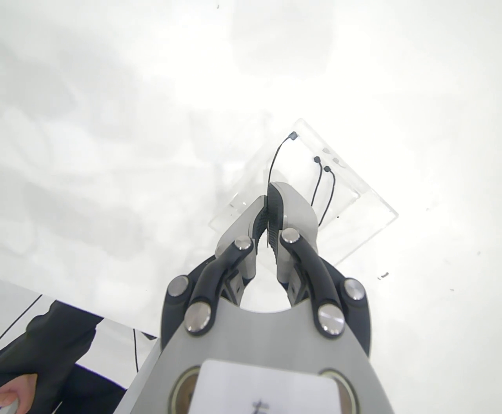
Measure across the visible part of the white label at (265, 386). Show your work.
True span ≈ 3.6 cm
Endpoints: (195, 386), (337, 386)
Span in pixels = 337 - 195 = 142 px
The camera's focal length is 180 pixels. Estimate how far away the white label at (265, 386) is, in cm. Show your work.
Depth = focal length · true span / span in pixels = 180 · 3.6 / 142 = 4.6 cm
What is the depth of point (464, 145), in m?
0.140
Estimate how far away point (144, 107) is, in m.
0.137
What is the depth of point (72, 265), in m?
0.184
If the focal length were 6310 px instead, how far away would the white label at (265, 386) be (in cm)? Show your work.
Depth = focal length · true span / span in pixels = 6310 · 3.6 / 142 = 160.0 cm
